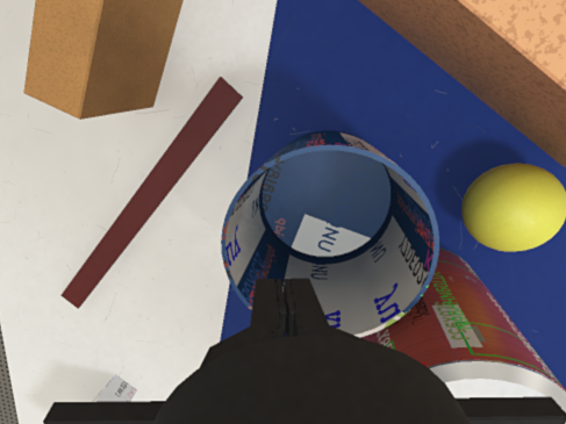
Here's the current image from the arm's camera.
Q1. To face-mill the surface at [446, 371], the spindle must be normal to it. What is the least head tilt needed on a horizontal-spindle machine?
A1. Around 44 degrees

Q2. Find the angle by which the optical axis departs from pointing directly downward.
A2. Around 19 degrees

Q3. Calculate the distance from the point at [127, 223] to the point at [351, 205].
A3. Around 14.2 cm

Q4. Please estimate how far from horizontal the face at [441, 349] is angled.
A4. Around 90 degrees

